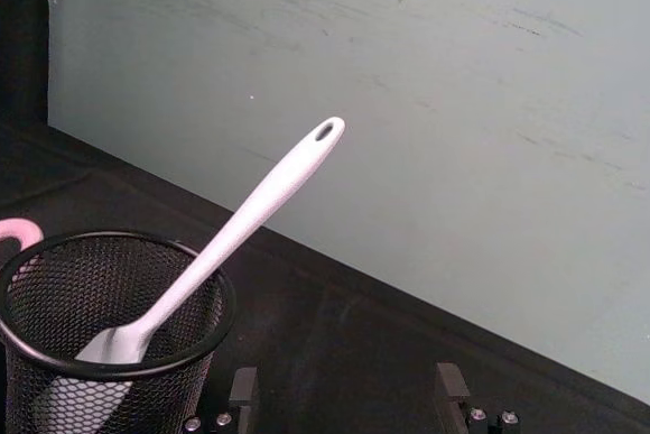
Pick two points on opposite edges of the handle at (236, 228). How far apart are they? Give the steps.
Physical span ≈ 13.5 cm
Endpoints: (136, 331), (342, 120)
Span in the image = √((342 − 136)² + (331 − 120)²) = 295 px
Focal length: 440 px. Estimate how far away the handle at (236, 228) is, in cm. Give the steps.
Depth = focal length × physical span / span in the image = 440 × 13.5 / 295 = 20.1 cm
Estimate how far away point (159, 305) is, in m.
0.201
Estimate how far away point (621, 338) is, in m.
0.681
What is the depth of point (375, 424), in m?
0.295
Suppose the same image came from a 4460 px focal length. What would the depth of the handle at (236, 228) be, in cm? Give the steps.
Depth = focal length × physical span / span in the image = 4460 × 13.5 / 295 = 204.1 cm
